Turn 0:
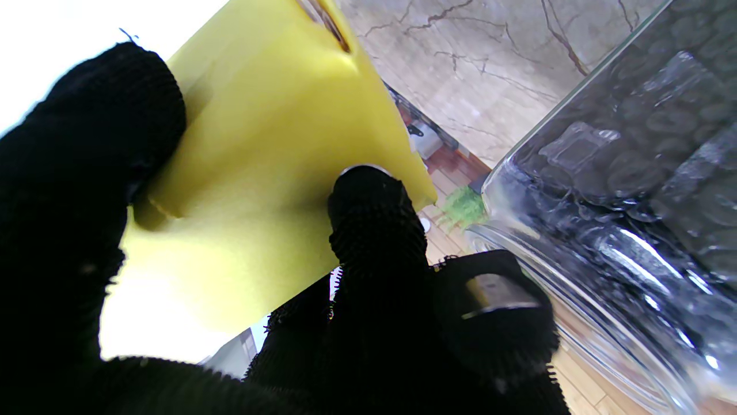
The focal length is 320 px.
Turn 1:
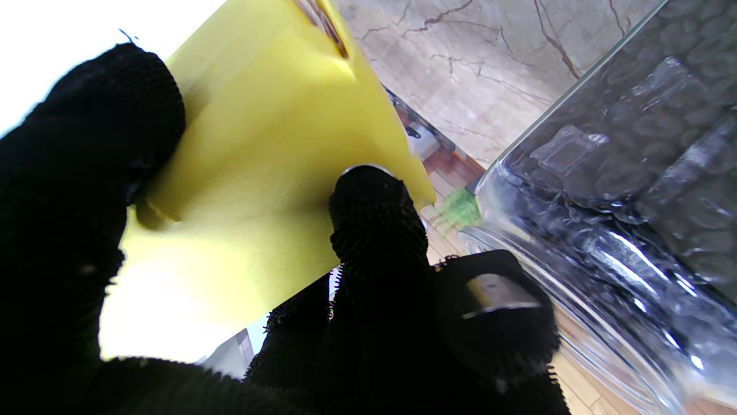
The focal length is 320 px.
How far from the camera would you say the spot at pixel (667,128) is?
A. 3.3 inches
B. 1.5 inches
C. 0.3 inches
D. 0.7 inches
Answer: A
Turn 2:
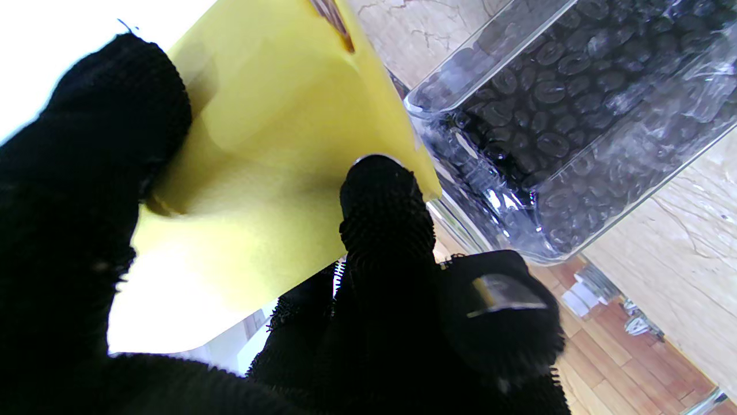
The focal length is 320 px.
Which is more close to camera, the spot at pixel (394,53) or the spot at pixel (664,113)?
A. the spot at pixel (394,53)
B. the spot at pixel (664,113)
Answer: B
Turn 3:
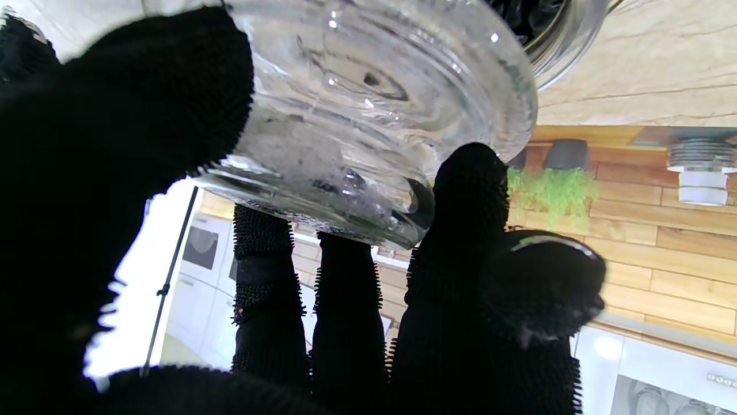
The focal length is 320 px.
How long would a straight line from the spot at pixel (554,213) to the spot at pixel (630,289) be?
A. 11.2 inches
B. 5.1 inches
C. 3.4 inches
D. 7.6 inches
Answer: B
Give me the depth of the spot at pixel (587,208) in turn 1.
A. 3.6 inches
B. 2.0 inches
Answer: A
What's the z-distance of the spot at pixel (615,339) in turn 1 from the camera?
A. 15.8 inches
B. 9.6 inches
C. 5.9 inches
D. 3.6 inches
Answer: D
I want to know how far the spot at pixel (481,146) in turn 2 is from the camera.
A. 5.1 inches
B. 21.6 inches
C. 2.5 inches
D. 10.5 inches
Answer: A
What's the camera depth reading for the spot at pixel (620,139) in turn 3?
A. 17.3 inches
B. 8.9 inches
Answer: A
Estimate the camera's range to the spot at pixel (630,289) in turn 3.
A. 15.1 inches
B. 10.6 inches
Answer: A
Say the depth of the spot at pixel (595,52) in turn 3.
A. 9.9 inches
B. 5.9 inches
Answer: A
